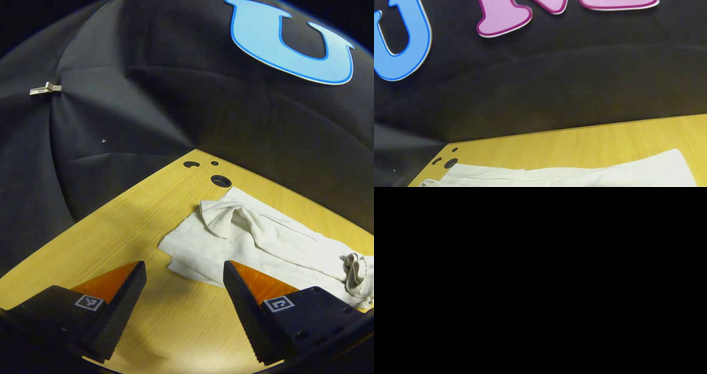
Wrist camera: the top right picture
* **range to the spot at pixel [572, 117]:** 0.501 meters
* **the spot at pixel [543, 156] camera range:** 0.426 meters
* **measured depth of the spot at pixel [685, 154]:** 0.285 meters
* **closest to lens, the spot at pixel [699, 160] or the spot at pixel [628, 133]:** the spot at pixel [699, 160]
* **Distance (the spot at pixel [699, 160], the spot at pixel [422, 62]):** 0.707 meters
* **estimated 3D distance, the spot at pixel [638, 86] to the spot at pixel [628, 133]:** 0.131 meters
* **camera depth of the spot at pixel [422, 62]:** 0.459 meters
